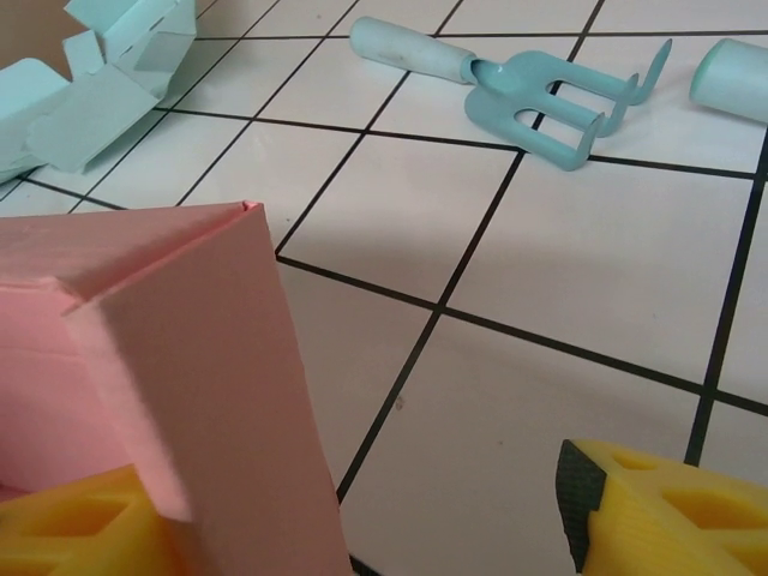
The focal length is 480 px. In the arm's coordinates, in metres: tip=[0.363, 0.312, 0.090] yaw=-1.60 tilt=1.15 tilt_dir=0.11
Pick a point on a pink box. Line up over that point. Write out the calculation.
Pink box: at (150, 351)
Going straight down, the gripper lands at: (464, 543)
Error right in the image ≈ -0.014 m
Error up in the image ≈ -0.001 m
Image right, in the arm's axes = (cos(yaw), sin(yaw)) = (cos(-1.60), sin(-1.60)) = (-0.029, -1.000)
Image up, in the arm's axes = (-sin(yaw), cos(yaw)) = (1.000, -0.029)
Move = error right × image right + error up × image up = -0.014 × (-0.029, -1.000) + (-0.001) × (1.000, -0.029) = (-0.001, 0.014) m
New position = tip + move = (0.363, 0.312) + (-0.001, 0.014) = (0.362, 0.326) m
Length of the move = √((-0.001)² + 0.014²) = 0.014 m
Lined up already (within 0.02 m)? 0.014 < 0.02, so yes
